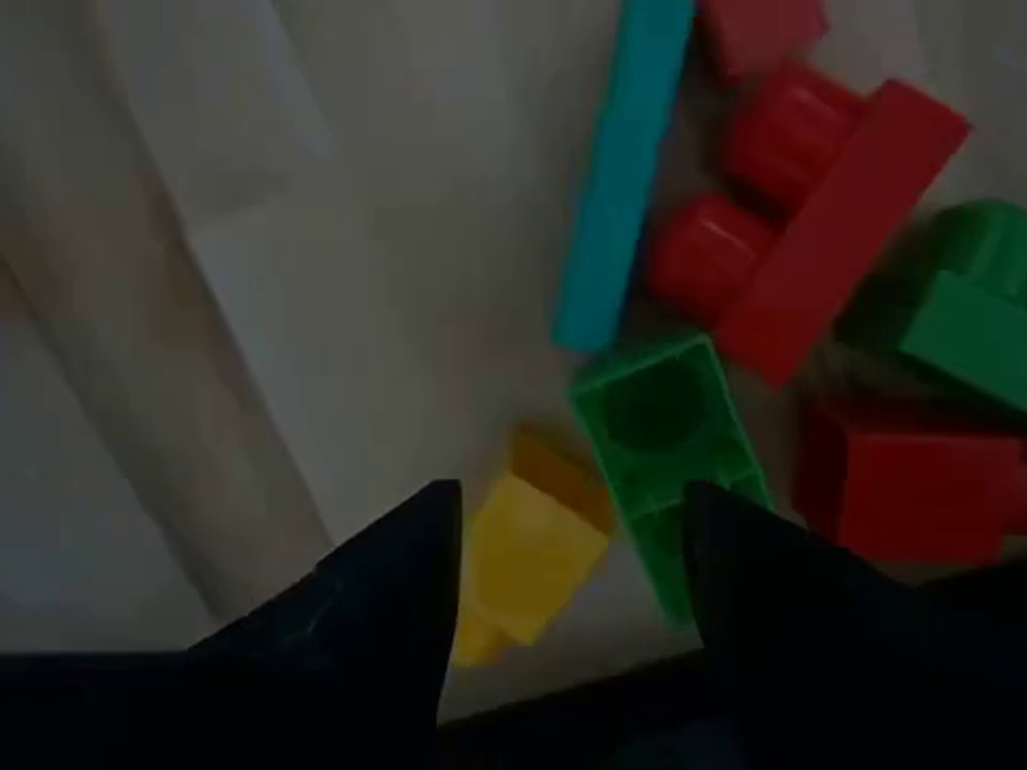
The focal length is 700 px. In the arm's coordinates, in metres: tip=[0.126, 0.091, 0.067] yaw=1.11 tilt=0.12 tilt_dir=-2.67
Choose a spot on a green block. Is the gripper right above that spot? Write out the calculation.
Green block: at (662, 435)
Going straight down, the gripper lands at: (579, 408)
Gap right in the image ≈ 0.021 m
Gap up in the image ≈ -0.012 m
Image right, in the arm's axes = (cos(yaw), sin(yaw)) = (cos(1.11), sin(1.11)) = (0.445, 0.896)
Image up, in the arm's axes = (-sin(yaw), cos(yaw)) = (-0.896, 0.445)
Move = gap right × image right + gap up × image up = 0.021 × (0.445, 0.896) + (-0.012) × (-0.896, 0.445) = (0.020, 0.013) m
Goal = tip + move = (0.126, 0.091) + (0.020, 0.013) = (0.146, 0.104) m
Distance to move = √(0.020² + 0.013²) = 0.024 m
Lined up (within 0.02 m)? 0.024 ≥ 0.02, so no
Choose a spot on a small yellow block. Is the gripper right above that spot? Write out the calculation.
Small yellow block: at (523, 546)
Going straight down, the gripper lands at: (579, 408)
Gap right in the image ≈ -0.012 m
Gap up in the image ≈ -0.036 m
Image right, in the arm's axes = (cos(yaw), sin(yaw)) = (cos(1.11), sin(1.11)) = (0.445, 0.896)
Image up, in the arm's axes = (-sin(yaw), cos(yaw)) = (-0.896, 0.445)
Move = gap right × image right + gap up × image up = -0.012 × (0.445, 0.896) + (-0.036) × (-0.896, 0.445) = (0.027, -0.027) m
Goal = tip + move = (0.126, 0.091) + (0.027, -0.027) = (0.153, 0.064) m
Distance to move = √(0.027² + (-0.027)²) = 0.038 m
Lined up (within 0.02 m)? 0.038 ≥ 0.02, so no
